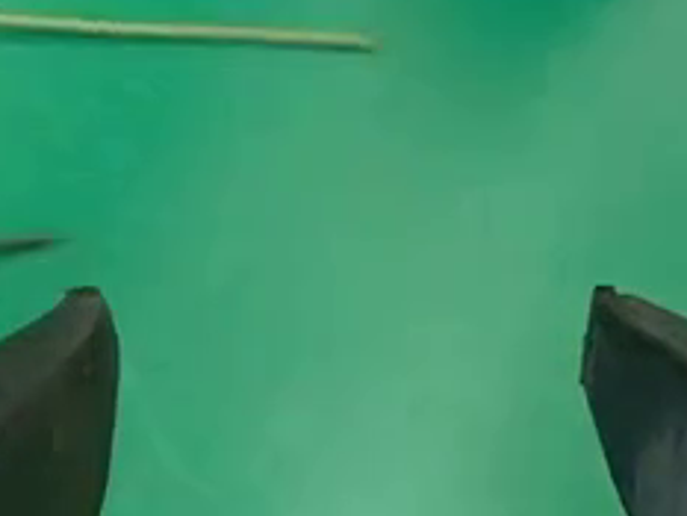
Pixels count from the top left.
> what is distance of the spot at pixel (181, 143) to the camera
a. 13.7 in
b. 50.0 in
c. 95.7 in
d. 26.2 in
a
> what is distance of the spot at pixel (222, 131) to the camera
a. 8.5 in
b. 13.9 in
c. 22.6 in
b
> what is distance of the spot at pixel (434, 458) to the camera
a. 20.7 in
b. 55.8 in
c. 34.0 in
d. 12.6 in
d
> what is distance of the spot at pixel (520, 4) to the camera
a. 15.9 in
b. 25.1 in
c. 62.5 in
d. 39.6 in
a
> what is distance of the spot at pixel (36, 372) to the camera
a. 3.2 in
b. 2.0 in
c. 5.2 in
a
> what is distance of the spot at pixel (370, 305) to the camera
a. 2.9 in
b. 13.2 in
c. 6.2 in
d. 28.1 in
b
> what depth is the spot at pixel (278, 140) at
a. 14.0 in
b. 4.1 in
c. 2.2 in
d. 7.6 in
a
